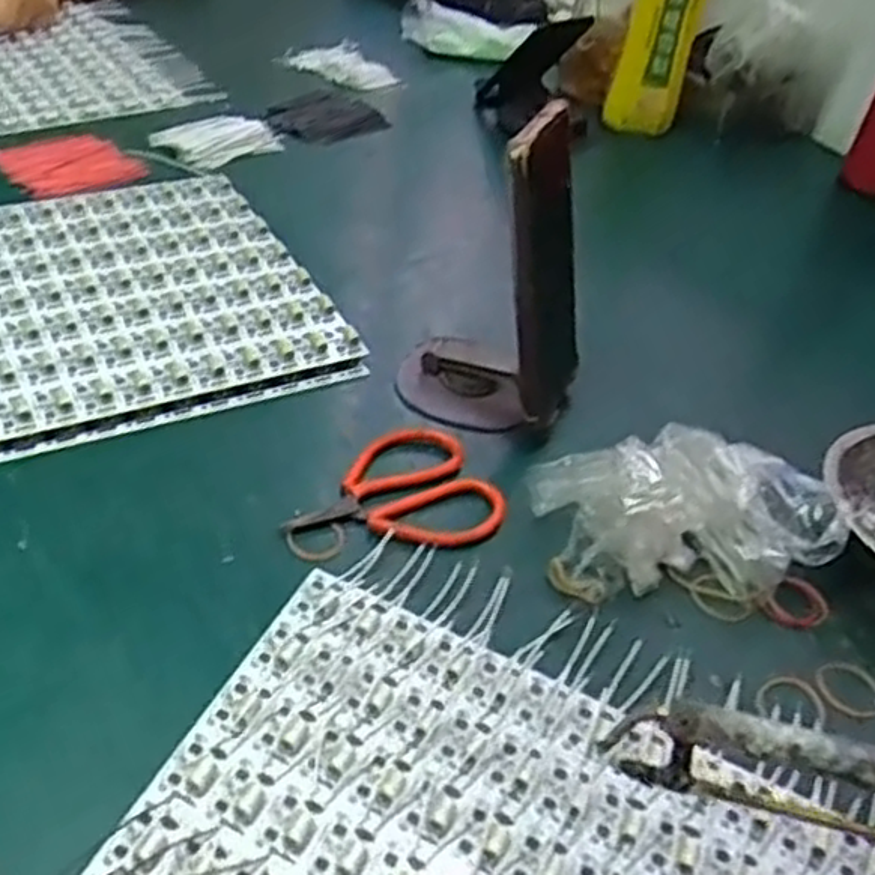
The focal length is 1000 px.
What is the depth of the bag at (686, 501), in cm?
49.2
